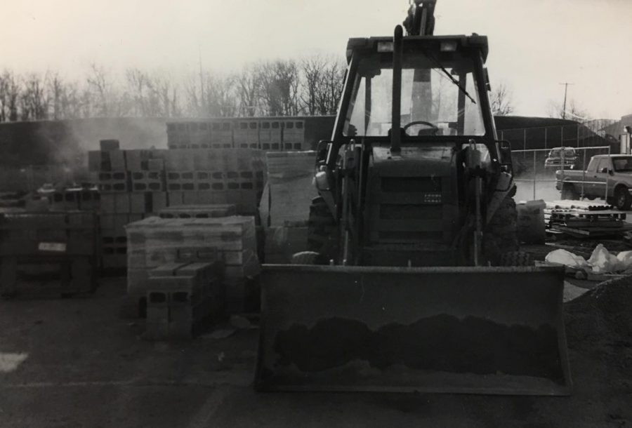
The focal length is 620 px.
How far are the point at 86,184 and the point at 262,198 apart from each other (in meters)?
3.98

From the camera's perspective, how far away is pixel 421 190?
213 inches

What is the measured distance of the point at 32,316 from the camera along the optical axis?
752cm

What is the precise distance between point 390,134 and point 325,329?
2198 mm

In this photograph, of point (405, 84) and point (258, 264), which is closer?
point (405, 84)

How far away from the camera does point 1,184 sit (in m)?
27.3

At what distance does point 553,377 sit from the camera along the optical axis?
4.43 meters

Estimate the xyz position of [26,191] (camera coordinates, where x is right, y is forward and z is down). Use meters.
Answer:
(-10.88, 23.20, -0.86)

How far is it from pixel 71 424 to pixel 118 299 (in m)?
4.14

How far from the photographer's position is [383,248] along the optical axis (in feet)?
17.6

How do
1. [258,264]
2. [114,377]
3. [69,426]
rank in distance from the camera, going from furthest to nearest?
[258,264] → [114,377] → [69,426]

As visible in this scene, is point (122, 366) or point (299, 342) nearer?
point (299, 342)

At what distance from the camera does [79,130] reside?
2906cm

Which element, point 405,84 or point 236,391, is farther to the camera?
point 405,84

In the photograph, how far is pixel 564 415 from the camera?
14.2 ft

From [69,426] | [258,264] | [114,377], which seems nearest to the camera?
[69,426]

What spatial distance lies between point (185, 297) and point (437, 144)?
9.60ft

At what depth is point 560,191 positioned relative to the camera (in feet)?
70.9

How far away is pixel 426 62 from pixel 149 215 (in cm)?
560

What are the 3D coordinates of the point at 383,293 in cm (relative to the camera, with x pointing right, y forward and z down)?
(51, 466, 60)

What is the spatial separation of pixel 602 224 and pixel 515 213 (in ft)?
30.7

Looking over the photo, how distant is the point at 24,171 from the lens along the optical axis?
26.7 m

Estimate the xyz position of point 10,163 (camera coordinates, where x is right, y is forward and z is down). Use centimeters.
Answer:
(-1458, 2945, -243)
